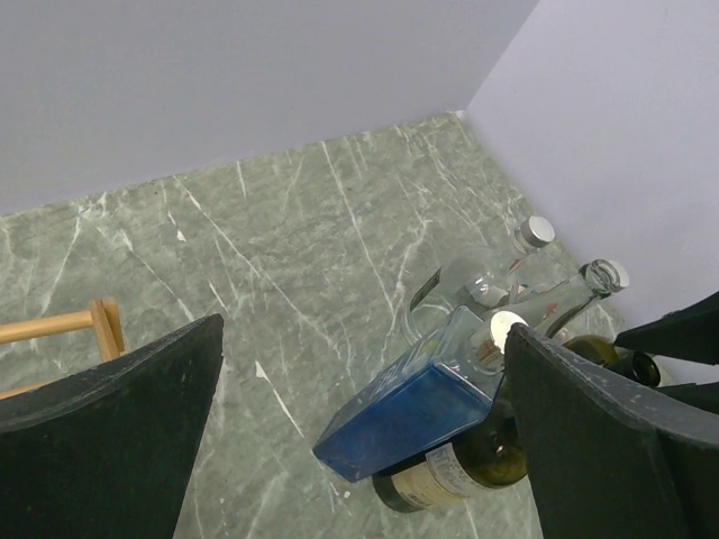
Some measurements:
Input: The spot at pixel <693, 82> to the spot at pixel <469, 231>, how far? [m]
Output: 0.384 m or so.
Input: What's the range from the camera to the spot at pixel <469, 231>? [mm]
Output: Somewhere near 796 mm.
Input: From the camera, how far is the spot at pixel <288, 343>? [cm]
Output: Somewhere near 58.1 cm.
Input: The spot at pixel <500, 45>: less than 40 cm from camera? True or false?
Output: False
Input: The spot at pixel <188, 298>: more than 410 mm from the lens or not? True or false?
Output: True
